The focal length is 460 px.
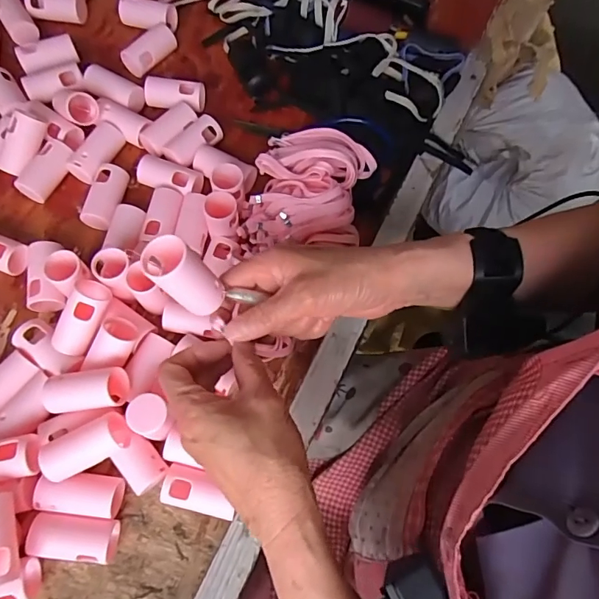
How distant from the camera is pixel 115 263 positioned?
0.420m

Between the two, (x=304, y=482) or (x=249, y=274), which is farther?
(x=249, y=274)

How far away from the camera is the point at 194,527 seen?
0.387m

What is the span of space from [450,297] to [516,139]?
64.9cm

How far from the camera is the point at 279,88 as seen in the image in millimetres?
524

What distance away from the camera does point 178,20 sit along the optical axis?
0.569 m

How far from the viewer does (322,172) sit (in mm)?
449

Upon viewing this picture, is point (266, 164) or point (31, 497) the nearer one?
point (31, 497)

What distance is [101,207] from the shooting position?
1.491ft

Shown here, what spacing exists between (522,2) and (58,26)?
577 millimetres

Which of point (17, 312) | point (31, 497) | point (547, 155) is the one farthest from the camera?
point (547, 155)

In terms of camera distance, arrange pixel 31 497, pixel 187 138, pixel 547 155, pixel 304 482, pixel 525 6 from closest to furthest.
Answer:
pixel 304 482
pixel 31 497
pixel 187 138
pixel 525 6
pixel 547 155

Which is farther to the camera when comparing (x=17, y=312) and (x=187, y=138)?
(x=187, y=138)

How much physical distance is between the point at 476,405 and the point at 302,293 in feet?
0.555

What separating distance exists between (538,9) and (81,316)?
66.9 cm

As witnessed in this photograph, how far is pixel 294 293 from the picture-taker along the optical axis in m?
0.299

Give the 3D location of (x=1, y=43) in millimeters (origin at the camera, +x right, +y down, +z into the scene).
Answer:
(-350, -301, 542)

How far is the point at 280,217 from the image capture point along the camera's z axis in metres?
0.433

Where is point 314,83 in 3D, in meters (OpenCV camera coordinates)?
(0.017, -0.245, 0.525)

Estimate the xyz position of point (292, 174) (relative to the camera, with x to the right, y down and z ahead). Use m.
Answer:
(-0.007, -0.124, 0.458)

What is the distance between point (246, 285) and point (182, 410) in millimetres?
102

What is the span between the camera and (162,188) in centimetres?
46.7

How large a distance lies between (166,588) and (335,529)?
0.164 metres
